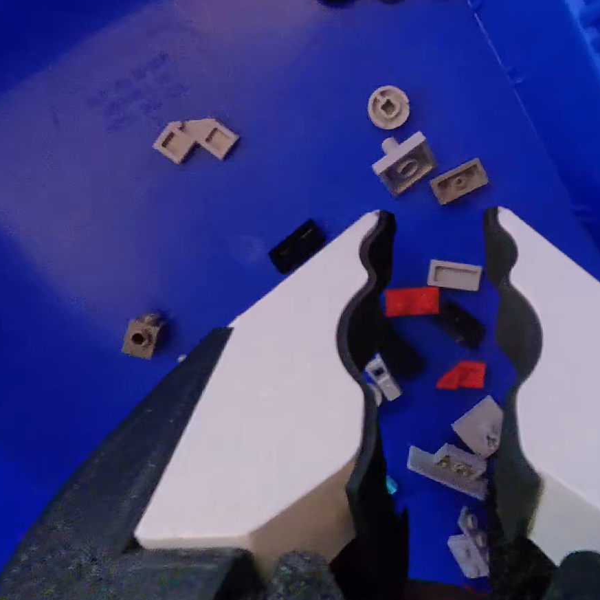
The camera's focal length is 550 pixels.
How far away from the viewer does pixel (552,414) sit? ~0.072 m
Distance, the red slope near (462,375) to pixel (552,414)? ~0.099 m
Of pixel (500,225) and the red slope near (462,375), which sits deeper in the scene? the red slope near (462,375)
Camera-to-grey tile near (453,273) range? ~0.162 m
